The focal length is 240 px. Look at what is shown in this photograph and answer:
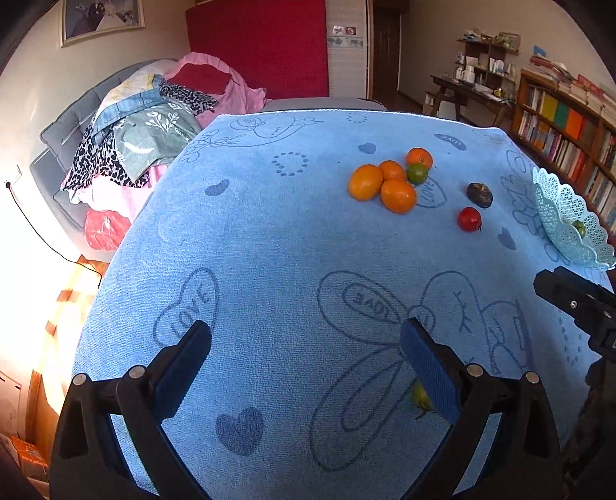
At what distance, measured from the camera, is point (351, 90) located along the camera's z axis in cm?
271.2

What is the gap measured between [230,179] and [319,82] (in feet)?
9.694

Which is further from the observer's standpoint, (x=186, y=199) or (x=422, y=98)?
(x=422, y=98)

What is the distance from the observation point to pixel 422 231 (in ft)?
0.762

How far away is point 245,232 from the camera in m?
0.236

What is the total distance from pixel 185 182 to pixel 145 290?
17.9cm

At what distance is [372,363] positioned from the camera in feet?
0.503

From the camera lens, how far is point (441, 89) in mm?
1869

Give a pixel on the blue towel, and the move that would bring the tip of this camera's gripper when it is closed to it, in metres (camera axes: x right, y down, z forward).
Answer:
[270,250], offset (-0.033, -0.038, 0.088)

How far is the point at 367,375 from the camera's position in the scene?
147 millimetres

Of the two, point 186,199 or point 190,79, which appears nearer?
point 186,199

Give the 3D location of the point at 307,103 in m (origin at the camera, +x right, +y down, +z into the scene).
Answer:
(0.012, -1.329, 1.790)

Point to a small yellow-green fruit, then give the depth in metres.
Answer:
(422, 400), 0.125 metres

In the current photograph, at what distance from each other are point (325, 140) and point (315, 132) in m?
0.038

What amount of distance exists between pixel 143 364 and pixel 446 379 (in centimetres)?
20.4

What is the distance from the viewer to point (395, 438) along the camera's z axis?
0.115 m

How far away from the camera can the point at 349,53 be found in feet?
7.564

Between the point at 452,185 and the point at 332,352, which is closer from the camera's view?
the point at 332,352

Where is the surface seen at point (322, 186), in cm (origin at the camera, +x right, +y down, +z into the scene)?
(2.1, -8.2, 27.9)
